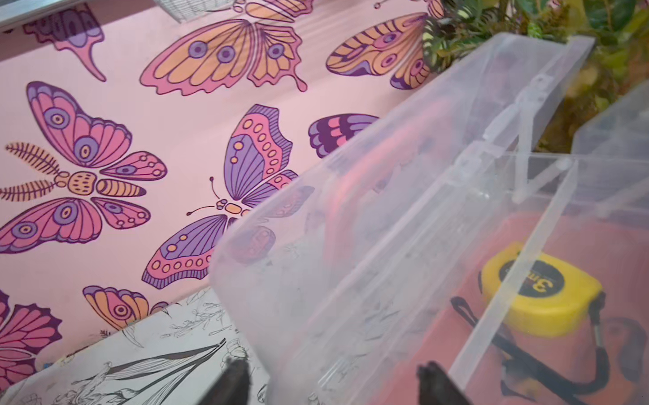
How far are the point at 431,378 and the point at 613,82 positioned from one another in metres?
0.379

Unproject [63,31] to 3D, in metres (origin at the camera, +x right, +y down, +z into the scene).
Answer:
(-0.312, -0.192, 0.376)

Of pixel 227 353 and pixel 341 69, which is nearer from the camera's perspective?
pixel 227 353

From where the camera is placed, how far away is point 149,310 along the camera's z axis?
1.690 ft

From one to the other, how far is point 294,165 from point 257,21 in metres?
0.201

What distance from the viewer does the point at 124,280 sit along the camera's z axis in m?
0.489

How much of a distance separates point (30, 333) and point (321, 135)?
531mm

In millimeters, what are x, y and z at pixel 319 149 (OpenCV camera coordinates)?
(-9, -83, 511)

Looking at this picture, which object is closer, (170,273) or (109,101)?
(109,101)

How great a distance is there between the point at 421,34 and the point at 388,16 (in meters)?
0.065

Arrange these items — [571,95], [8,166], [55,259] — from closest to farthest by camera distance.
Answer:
[571,95] < [8,166] < [55,259]

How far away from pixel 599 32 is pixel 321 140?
1.177 ft

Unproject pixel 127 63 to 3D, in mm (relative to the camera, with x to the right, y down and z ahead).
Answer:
(-254, -168, 404)

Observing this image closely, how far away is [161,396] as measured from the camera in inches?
13.53

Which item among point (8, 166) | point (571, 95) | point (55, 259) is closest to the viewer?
point (571, 95)

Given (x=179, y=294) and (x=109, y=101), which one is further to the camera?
(x=179, y=294)

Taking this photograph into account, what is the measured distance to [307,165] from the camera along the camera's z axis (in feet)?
1.684

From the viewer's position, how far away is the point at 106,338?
1.670 ft

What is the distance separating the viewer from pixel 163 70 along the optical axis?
0.418 m

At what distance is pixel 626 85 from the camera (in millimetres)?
296

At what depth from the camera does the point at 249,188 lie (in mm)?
498

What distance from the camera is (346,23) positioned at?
462 millimetres

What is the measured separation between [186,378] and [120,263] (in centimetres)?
22.6
